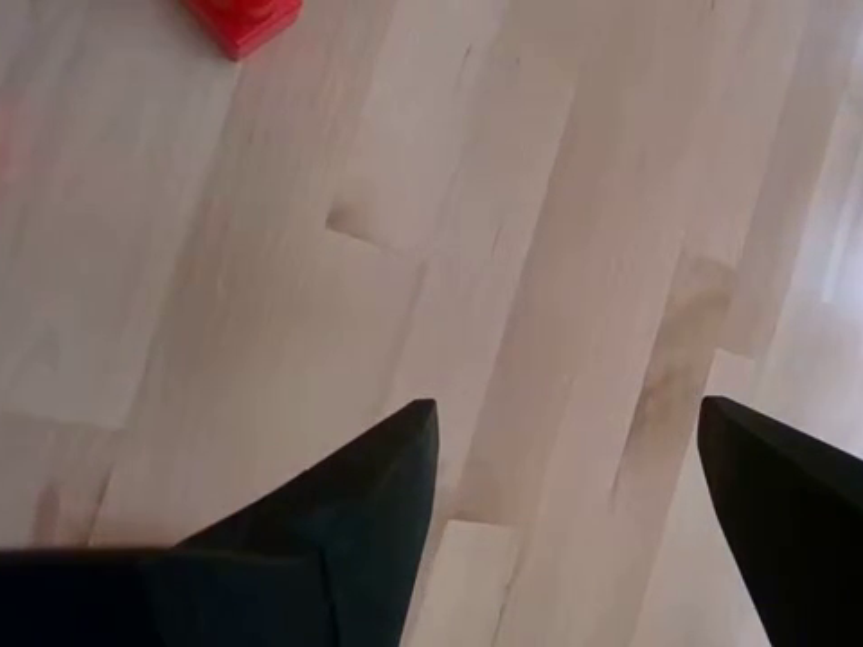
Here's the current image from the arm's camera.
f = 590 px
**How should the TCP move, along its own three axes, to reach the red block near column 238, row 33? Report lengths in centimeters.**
left 10.8; up 8.0; forward 13.4

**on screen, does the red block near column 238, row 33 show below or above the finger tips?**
above

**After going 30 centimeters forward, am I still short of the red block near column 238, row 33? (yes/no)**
no

